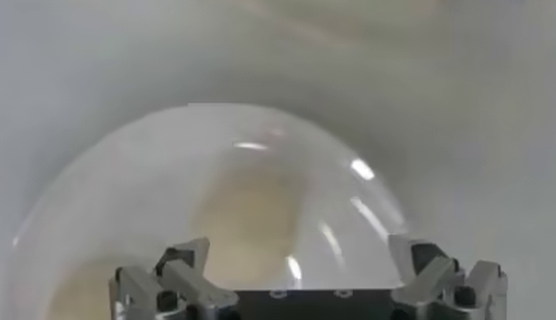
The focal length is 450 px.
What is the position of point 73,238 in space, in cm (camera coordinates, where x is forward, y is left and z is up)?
(33.5, 15.1, -5.7)

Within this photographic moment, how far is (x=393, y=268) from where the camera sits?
0.378 metres

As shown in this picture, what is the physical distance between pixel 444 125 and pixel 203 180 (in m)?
0.215

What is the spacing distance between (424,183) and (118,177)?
256mm

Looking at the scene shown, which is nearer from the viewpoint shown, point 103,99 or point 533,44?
point 103,99

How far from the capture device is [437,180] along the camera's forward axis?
401 millimetres

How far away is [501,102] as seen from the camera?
409 mm

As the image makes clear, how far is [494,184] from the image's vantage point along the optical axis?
0.412 m

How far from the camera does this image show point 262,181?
0.362m

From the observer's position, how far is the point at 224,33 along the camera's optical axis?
35.7 centimetres

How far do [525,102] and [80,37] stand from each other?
38.7 cm

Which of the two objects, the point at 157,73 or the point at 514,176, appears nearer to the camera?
the point at 157,73

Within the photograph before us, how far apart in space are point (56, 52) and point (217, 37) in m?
0.121

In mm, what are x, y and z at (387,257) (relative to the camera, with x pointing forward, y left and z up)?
(377, -91, -80)

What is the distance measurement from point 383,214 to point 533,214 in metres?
0.161

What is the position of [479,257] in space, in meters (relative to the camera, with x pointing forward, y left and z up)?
(0.414, -0.184, -0.089)

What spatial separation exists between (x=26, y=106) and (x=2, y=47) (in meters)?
0.046

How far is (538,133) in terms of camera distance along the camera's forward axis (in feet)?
1.372

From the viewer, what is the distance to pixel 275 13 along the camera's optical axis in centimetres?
36.2

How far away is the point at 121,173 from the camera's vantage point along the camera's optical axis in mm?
336

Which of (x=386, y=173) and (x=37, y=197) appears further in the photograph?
(x=386, y=173)
